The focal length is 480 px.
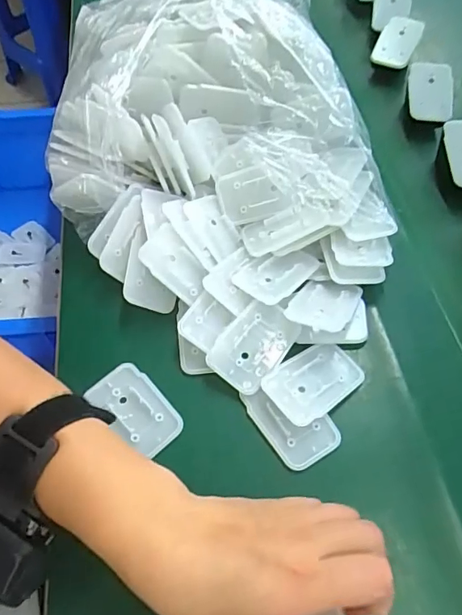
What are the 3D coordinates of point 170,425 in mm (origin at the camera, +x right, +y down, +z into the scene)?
(-42, 81, 327)

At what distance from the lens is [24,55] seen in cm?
150.4

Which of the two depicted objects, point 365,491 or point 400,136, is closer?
point 365,491

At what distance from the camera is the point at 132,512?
22.6cm

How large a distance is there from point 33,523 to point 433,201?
15.48 inches

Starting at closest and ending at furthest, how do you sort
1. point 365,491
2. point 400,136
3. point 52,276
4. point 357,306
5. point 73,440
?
point 73,440
point 365,491
point 357,306
point 400,136
point 52,276

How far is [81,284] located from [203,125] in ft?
0.552

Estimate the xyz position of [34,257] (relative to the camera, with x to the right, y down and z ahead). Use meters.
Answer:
(-0.295, -0.075, 0.717)

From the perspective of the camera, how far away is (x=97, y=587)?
266mm

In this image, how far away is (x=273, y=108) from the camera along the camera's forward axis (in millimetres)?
380

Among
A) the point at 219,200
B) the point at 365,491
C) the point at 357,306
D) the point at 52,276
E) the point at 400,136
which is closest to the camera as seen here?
the point at 365,491

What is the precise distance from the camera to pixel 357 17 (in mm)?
585

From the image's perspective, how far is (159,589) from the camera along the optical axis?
0.215m

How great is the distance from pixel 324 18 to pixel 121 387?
1.834 feet

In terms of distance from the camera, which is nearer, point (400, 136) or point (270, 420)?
point (270, 420)

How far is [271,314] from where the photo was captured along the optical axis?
348 mm

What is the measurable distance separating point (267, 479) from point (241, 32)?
337mm

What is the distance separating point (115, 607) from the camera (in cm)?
26.5

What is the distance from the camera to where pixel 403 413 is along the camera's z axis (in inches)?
12.84

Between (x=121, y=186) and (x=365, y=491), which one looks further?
(x=121, y=186)

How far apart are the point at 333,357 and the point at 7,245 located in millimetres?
576

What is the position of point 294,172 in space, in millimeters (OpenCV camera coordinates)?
(51, -108, 381)

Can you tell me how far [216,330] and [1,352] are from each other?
142 mm
